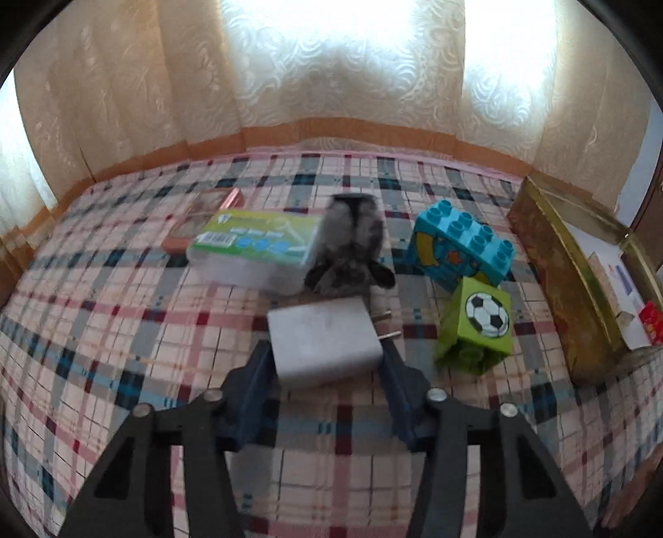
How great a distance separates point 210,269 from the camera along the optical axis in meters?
0.14

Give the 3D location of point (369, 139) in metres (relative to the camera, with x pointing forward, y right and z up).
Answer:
(0.287, 0.059, 0.187)

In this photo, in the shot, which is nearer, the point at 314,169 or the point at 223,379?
the point at 223,379

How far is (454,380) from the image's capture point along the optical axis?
115 millimetres

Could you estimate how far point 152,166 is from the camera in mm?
290

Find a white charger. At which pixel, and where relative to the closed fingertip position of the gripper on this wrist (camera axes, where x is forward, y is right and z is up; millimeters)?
[325, 342], offset (-25, 1, 10)

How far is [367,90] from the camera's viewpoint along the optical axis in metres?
0.24

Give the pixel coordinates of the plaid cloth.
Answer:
[104, 331]

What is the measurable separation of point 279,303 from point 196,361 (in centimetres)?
5.9

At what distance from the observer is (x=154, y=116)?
9.13 inches

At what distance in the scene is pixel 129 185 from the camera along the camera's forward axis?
0.892ft

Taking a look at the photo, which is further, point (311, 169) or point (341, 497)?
point (311, 169)

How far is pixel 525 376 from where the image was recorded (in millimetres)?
111

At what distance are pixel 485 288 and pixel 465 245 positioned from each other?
0.03m

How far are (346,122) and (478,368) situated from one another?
30.9cm

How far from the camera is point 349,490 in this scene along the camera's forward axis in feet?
0.28

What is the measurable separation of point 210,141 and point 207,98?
6.3cm

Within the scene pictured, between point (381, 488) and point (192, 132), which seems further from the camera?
point (192, 132)

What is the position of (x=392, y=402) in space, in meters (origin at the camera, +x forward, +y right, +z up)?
(0.087, 0.026, -0.046)
